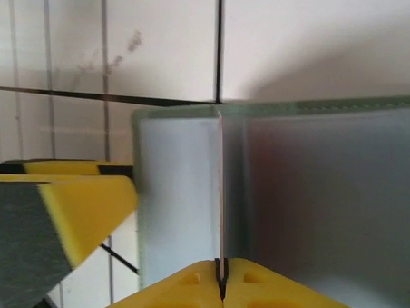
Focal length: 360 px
the card holder near (361, 200) lateral side ... Right.
